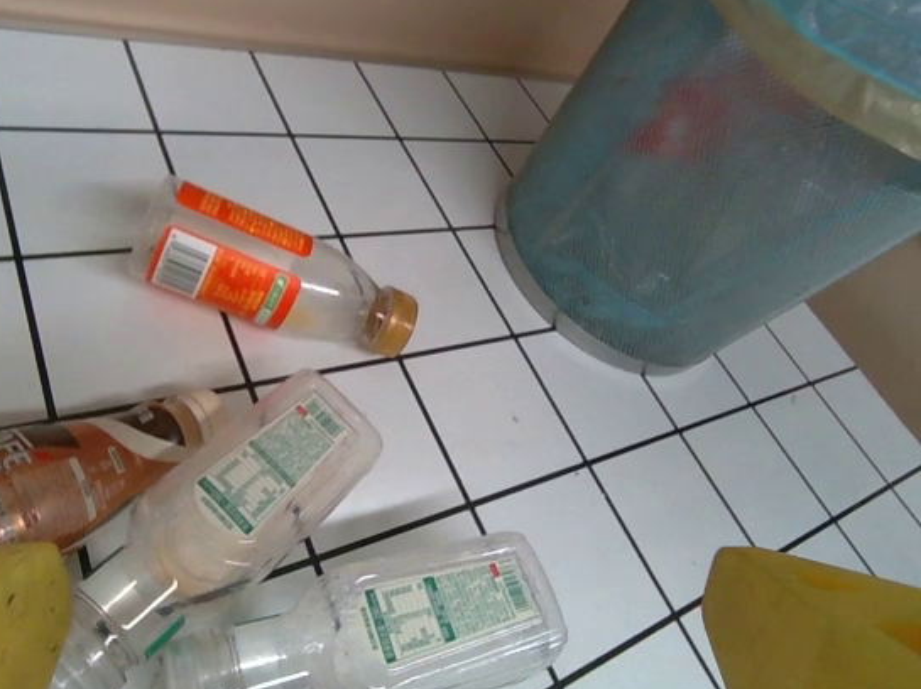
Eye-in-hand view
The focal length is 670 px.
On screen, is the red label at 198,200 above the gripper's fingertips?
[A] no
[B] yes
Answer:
B
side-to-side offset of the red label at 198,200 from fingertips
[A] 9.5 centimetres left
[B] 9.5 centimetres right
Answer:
A
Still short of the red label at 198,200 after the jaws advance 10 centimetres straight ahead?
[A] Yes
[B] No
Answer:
A
